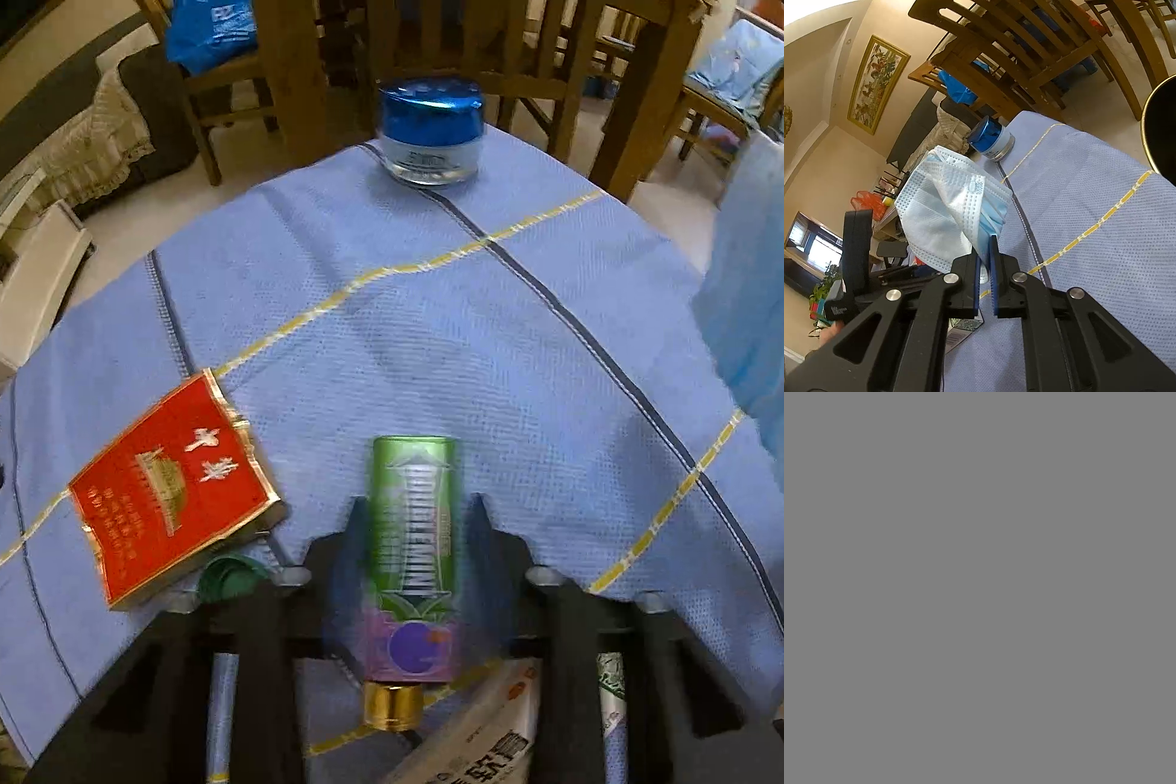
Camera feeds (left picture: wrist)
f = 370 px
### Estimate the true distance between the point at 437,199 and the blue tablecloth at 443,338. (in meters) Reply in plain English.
My estimate is 0.100 meters.

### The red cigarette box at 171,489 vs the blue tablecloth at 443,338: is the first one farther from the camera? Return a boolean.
false

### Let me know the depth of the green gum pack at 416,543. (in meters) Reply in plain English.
Its depth is about 0.101 meters.

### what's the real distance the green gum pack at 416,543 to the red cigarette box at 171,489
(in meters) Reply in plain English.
Best guess: 0.093 meters.

